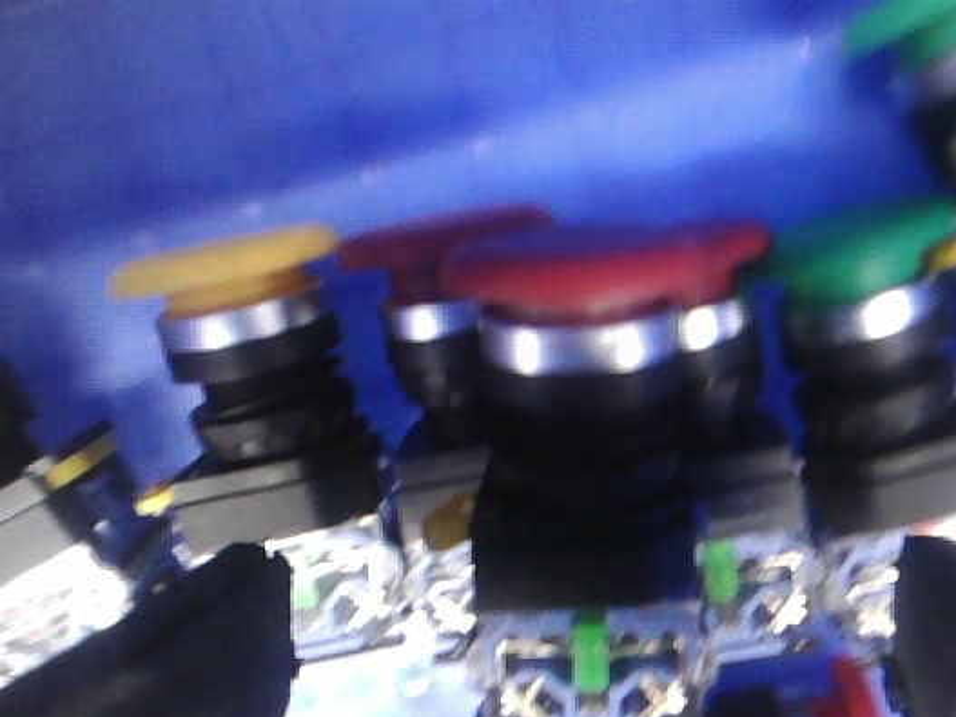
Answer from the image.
If a strip of tape covers one side edge of the picture far enough to hide the yellow button at pixel x=243, y=271 but not the dark red button at pixel x=546, y=273, which edge is it on: right or left?
A. right
B. left
Answer: B
Suppose something hits the dark red button at pixel x=546, y=273 on the side opposite the yellow button at pixel x=243, y=271. Does the dark red button at pixel x=546, y=273 move right or left in the image?
A. right
B. left
Answer: B
